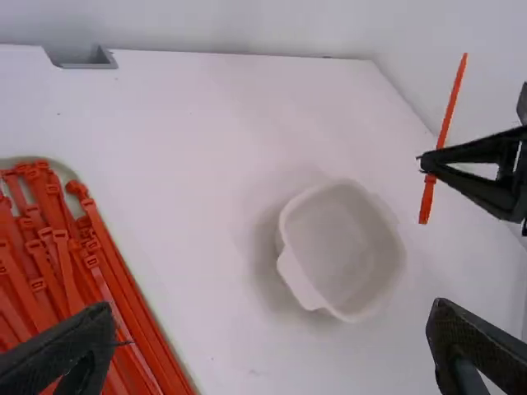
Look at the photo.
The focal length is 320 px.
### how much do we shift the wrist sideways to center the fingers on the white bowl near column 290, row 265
1.8 cm right

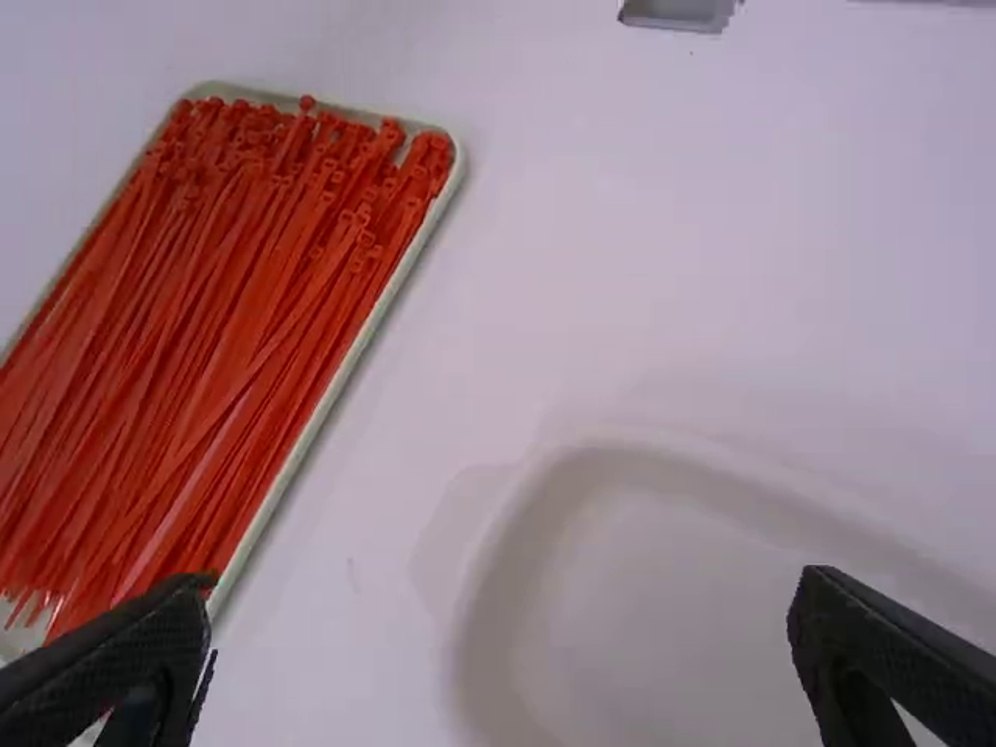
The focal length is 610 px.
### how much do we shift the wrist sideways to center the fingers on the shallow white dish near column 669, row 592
6.7 cm right

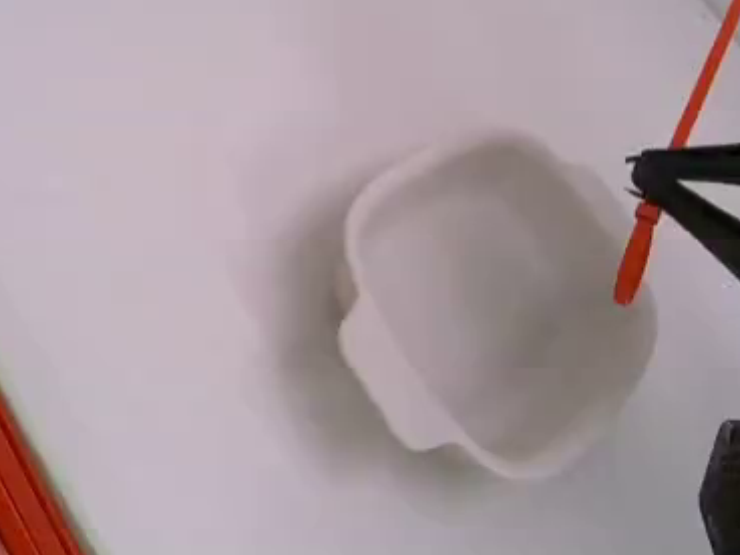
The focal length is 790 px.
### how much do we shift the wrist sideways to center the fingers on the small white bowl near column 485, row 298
8.5 cm right

